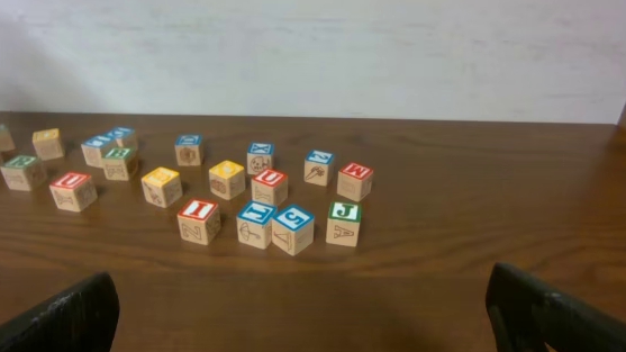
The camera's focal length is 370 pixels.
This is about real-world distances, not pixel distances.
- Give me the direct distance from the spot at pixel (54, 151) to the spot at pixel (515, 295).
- ~543 mm
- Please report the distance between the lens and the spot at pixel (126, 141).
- ~464 mm
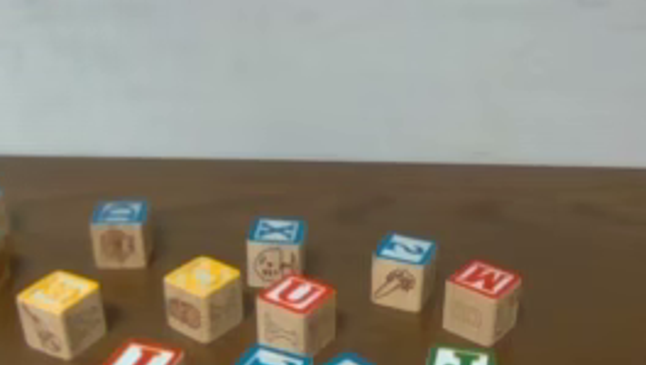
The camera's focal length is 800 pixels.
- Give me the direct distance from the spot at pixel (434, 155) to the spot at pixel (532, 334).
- ~234 mm
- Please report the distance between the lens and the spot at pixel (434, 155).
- ~622 mm
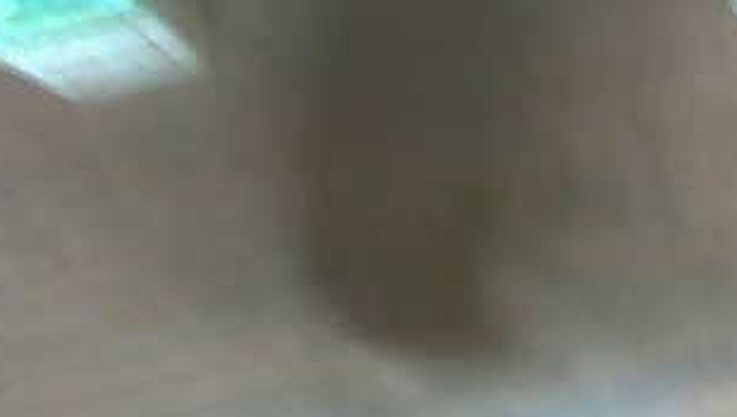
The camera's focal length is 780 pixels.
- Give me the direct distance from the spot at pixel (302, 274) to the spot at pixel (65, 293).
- ~46 mm
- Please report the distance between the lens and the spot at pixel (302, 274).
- ~159 mm
